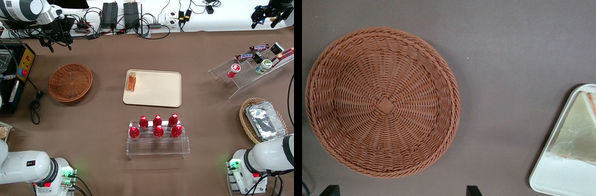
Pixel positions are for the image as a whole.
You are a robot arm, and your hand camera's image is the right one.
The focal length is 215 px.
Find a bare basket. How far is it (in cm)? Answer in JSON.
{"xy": [383, 102], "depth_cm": 44.5}
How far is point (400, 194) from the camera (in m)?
0.535
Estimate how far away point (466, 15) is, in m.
0.398
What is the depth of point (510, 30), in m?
0.405
